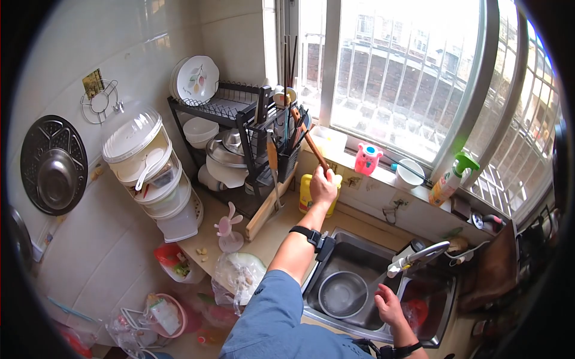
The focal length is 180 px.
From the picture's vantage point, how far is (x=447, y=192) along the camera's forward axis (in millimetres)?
441

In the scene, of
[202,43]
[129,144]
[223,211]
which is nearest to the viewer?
[129,144]

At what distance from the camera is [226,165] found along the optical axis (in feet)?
1.924

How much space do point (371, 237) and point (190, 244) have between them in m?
0.784

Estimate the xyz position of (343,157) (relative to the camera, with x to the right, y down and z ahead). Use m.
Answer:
(0.207, -0.036, 0.657)

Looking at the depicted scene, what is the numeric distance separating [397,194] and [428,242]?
0.348 m

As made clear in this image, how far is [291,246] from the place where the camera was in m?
0.378

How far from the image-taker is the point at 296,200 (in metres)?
0.829

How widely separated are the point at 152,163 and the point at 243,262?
0.465 meters

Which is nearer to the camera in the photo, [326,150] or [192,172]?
[326,150]

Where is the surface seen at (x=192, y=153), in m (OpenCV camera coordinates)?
(-0.454, -0.069, 0.793)

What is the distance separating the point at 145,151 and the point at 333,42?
72.4 cm

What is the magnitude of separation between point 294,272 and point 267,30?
2.241 ft

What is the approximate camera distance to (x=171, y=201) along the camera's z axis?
1.845 ft

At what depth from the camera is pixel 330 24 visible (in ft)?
1.435

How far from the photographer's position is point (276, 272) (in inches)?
12.71

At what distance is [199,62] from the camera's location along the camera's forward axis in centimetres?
54.1

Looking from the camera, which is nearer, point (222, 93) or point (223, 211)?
point (222, 93)

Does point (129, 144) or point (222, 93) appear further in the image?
point (222, 93)

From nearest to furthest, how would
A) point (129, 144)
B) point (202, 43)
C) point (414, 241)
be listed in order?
point (129, 144), point (414, 241), point (202, 43)

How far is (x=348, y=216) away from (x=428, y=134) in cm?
74.3

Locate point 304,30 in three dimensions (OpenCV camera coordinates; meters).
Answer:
(0.108, -0.892, 0.946)

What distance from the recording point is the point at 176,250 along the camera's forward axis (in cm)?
75.6
